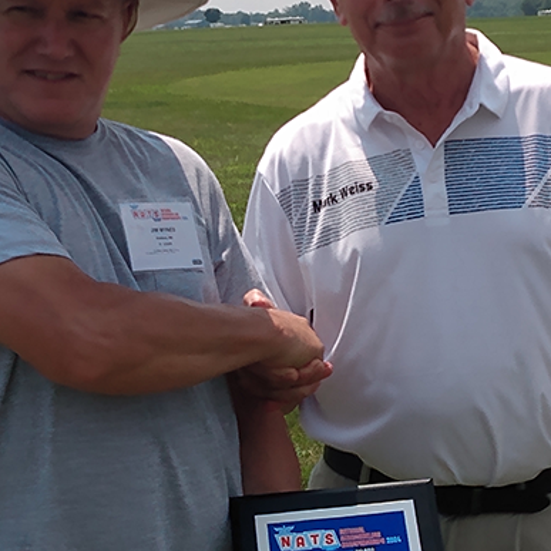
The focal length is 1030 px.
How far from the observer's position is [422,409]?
257 cm

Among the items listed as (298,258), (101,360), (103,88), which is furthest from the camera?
(298,258)

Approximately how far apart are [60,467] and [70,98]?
2.51 feet

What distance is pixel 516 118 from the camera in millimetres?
2628

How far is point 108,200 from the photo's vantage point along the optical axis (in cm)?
218

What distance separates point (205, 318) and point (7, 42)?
70cm

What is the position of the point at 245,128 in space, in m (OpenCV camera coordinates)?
(-0.57, -2.81, 19.81)

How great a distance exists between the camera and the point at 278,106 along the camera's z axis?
78.5 ft

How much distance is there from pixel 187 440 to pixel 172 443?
0.13 ft

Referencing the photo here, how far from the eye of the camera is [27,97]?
6.98 feet

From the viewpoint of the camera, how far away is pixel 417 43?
103 inches

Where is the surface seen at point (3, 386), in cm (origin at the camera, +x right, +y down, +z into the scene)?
(-51, 21, 195)

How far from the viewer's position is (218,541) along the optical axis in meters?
2.21

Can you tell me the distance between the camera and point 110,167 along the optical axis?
7.39 ft

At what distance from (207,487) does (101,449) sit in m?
0.27

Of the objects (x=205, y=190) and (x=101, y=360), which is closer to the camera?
(x=101, y=360)

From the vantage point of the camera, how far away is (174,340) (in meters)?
2.01

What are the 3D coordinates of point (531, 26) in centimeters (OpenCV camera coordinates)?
(1741, -1694, 7070)

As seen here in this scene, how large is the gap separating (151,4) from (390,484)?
130 cm

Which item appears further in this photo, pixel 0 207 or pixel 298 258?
pixel 298 258

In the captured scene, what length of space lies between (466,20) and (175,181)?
0.99 meters

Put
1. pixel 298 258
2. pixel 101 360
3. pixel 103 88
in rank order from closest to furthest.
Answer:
pixel 101 360, pixel 103 88, pixel 298 258
